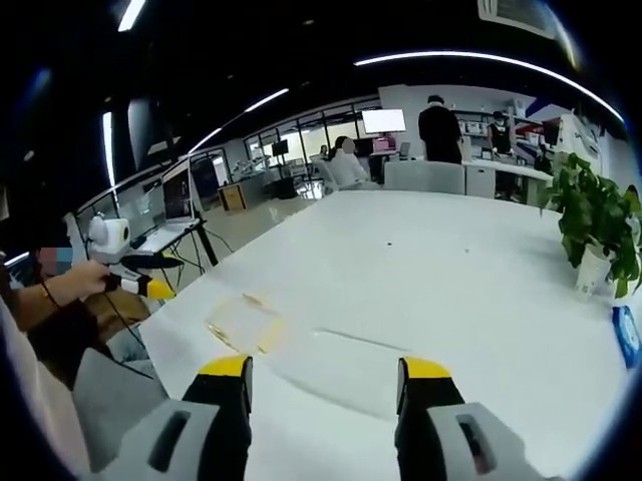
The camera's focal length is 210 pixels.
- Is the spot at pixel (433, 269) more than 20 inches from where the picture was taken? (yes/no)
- no
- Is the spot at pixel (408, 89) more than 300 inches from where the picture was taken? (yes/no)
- no
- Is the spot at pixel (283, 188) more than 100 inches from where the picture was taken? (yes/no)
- yes
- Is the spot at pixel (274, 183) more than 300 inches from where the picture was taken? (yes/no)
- no
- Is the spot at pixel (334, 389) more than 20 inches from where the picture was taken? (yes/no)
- no
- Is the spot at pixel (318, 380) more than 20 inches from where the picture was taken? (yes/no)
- no
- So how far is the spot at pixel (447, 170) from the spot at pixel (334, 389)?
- Just about 42.2 inches.
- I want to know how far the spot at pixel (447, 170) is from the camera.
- The camera is 34.2 inches from the spot at pixel (447, 170).
